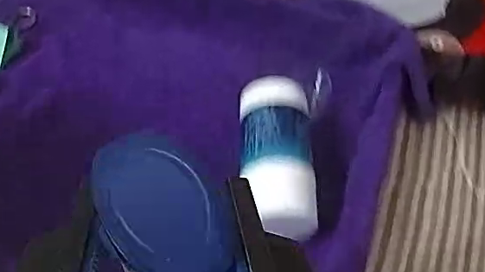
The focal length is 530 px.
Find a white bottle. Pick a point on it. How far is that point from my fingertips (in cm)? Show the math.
Where the fingertips would meet: pixel (169, 204), depth ≈ 12.9 cm
White bottle: pixel (276, 154), depth ≈ 23.7 cm
Forward = object depth − fingertip depth = 23.7 − 12.9 = 10.8 cm
Right of the fingertips ≈ 5.0 cm
Down from the fingertips ≈ 0.8 cm
Total distance = √(forward² + right² + down²) = √(10.8² + 5.0² + 0.8²) = 11.9 cm
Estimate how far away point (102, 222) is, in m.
0.096
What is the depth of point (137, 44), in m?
0.334
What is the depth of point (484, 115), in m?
0.283
